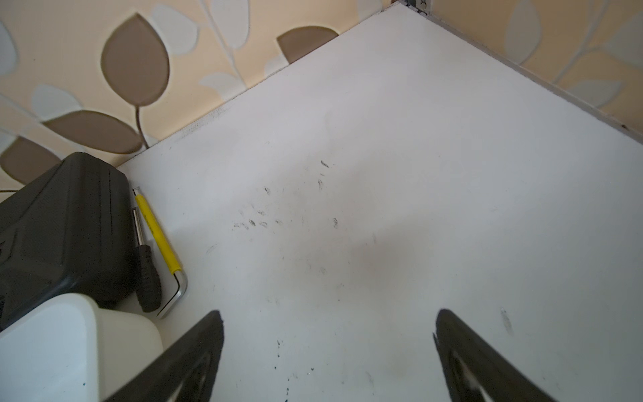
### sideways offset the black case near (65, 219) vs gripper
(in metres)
Around 0.256 m to the left.

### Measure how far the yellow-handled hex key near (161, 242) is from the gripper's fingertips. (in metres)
0.241 m in a straight line.

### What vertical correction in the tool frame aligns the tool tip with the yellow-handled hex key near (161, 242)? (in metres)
You'd move 0.066 m down.

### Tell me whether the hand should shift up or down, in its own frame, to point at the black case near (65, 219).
It's down.

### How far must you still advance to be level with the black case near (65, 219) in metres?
Around 0.122 m forward.

